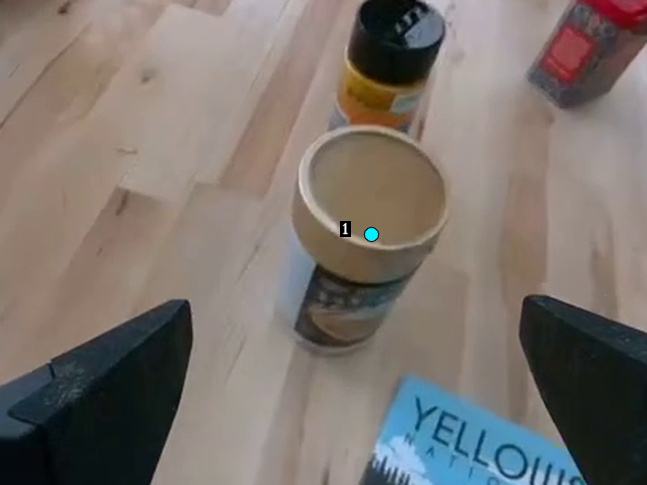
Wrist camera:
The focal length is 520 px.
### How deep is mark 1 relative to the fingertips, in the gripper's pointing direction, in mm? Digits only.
72

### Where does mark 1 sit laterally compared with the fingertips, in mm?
14 to the right

